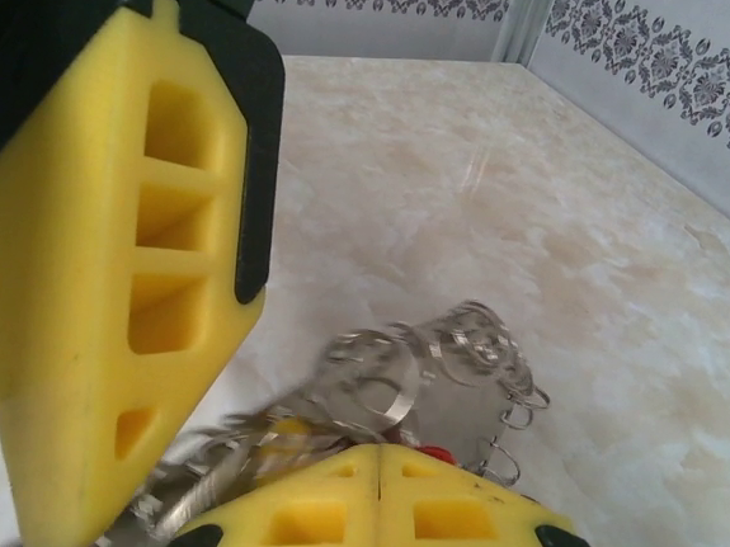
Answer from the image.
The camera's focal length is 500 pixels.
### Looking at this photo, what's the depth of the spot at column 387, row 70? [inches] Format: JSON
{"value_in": 22.1}

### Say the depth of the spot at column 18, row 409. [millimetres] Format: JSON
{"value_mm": 66}

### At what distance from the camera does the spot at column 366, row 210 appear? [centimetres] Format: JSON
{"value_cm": 35.4}

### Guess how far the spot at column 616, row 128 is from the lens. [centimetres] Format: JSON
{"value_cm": 57.9}

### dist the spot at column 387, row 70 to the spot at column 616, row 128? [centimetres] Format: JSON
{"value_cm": 27.6}

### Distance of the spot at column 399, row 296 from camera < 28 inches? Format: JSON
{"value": true}

